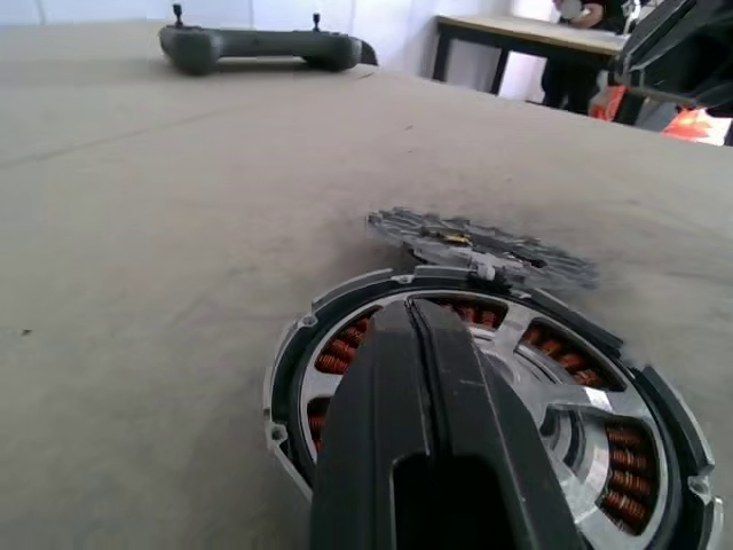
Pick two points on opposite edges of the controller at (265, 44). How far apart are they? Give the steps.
Actual size ≈ 20.8 cm
Edge pixels: (159, 37), (360, 52)
Apparent size = √((360 − 159)² + (52 − 37)²) = 202 px
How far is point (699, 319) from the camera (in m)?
0.18
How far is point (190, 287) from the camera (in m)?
0.16
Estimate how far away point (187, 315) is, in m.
0.15
